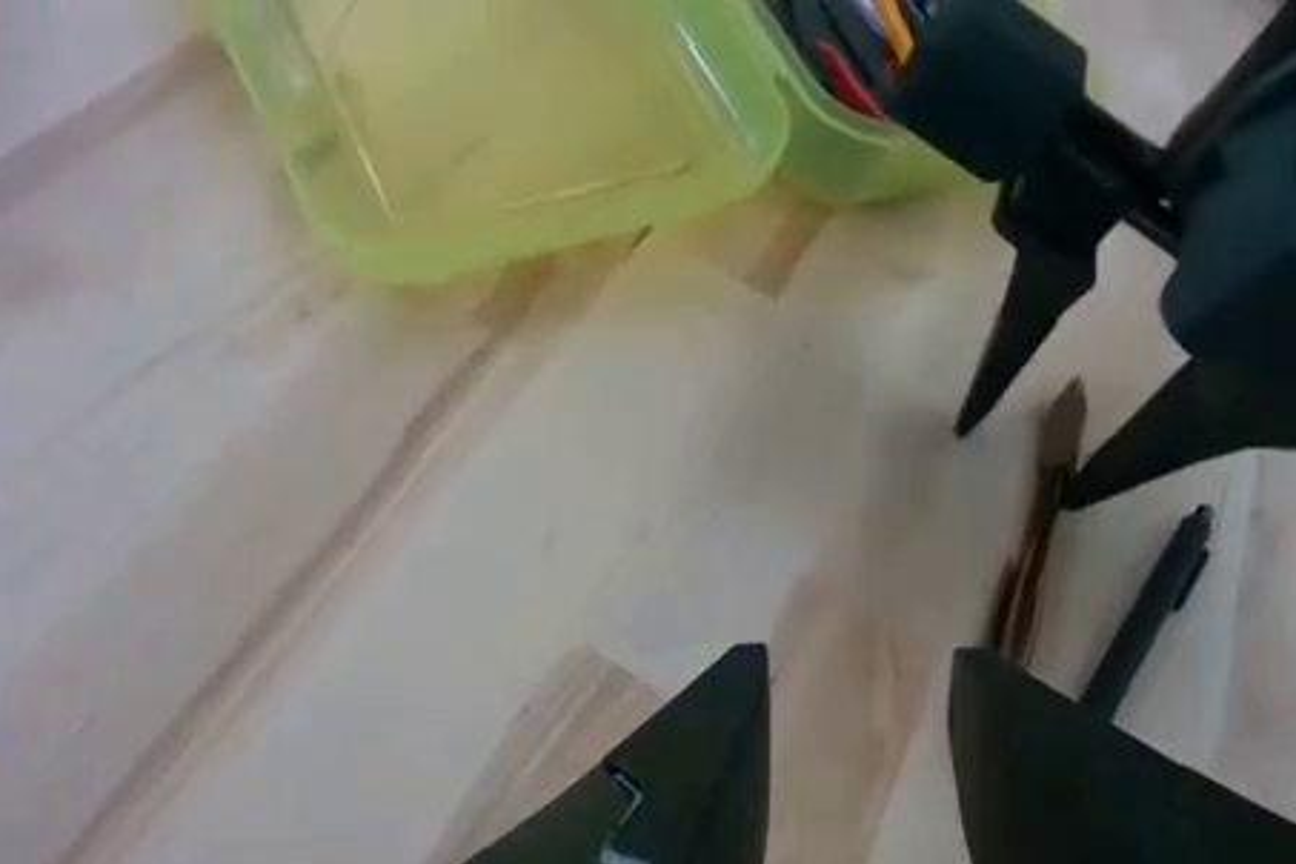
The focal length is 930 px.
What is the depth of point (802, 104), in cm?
29.0
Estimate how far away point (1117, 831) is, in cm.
6.5
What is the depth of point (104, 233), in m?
0.221
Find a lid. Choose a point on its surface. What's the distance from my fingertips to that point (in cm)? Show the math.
Where the fingertips would meet: at (863, 686), depth ~ 11.0 cm
Lid: at (499, 130), depth ~ 27.9 cm
Forward = object depth - fingertip depth = 27.9 - 11.0 = 16.9 cm
Right of the fingertips ~ -9.4 cm
Down from the fingertips ~ -13.9 cm
Straight-line distance = sqrt(forward**2 + right**2 + down**2) = sqrt(16.9**2 + (-9.4)**2 + (-13.9)**2) = 23.8 cm
